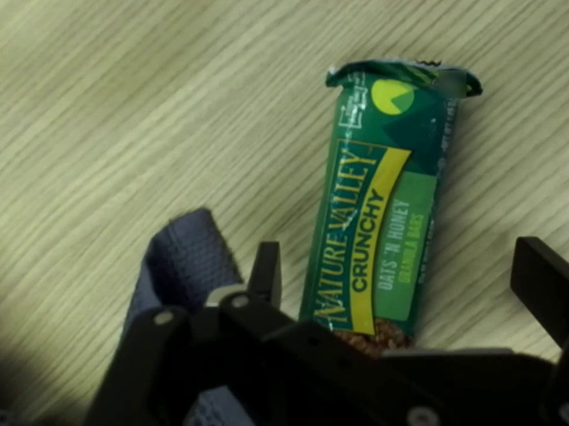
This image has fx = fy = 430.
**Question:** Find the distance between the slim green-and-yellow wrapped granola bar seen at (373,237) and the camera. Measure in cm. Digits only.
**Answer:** 15.2

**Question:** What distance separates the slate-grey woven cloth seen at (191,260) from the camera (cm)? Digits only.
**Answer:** 17.5

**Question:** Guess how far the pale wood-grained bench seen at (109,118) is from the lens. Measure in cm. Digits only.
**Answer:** 18.2

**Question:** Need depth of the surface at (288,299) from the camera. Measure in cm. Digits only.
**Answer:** 17.9

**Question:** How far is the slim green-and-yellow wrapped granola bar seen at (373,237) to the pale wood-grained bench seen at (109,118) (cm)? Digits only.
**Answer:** 11.6

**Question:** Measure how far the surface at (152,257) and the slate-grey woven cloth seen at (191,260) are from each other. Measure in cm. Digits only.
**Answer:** 1.4

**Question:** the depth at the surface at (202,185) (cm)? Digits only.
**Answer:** 17.9

